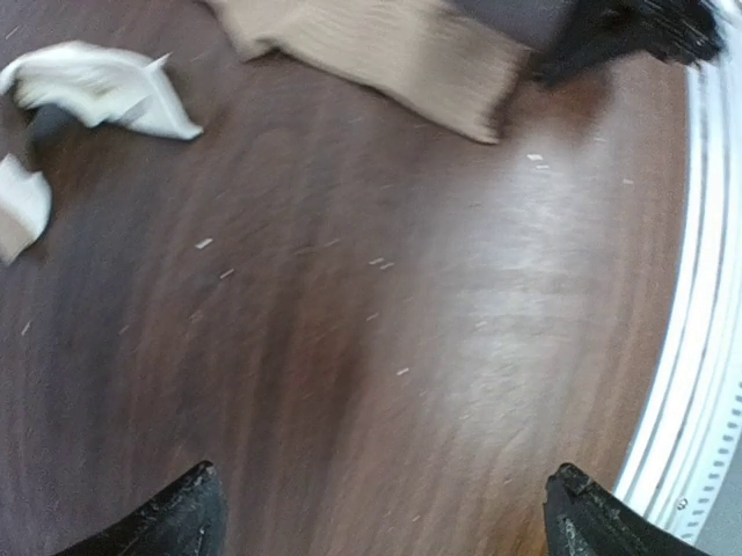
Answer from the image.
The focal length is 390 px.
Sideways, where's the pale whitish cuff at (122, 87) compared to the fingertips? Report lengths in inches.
Left: 6.0 in
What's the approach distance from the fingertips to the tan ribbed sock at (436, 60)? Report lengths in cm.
~17.9 cm
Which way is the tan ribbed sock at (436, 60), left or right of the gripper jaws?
Right
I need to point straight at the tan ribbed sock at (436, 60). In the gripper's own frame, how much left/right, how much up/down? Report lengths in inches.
Right: 1.2 in, then up: 5.0 in
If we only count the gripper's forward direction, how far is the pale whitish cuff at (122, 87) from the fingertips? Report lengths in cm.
~13.8 cm
